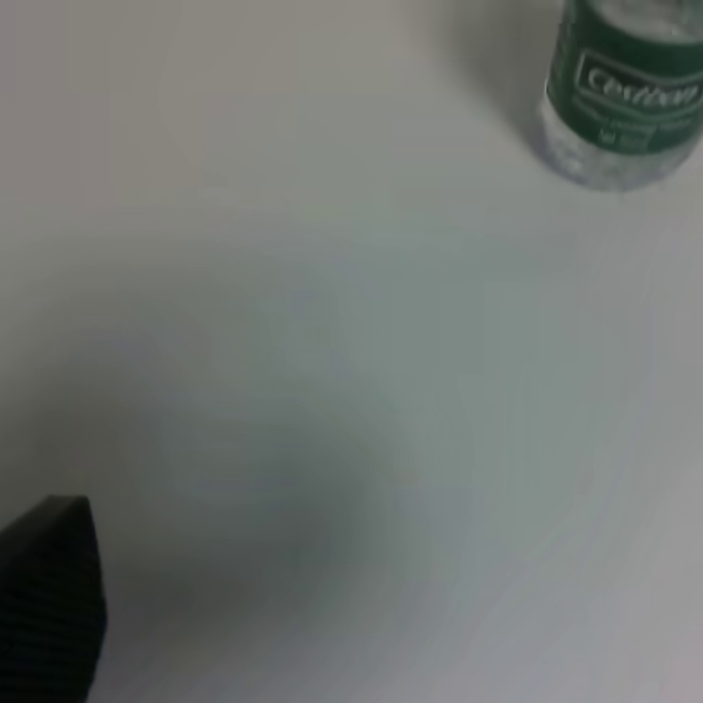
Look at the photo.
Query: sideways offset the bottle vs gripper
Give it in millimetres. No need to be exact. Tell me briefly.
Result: Maybe 78 millimeters right.
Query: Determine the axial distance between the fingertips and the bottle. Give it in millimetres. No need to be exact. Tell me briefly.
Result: About 184 millimeters, forward only.
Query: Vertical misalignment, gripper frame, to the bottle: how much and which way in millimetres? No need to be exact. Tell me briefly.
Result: Jog 47 millimeters up.
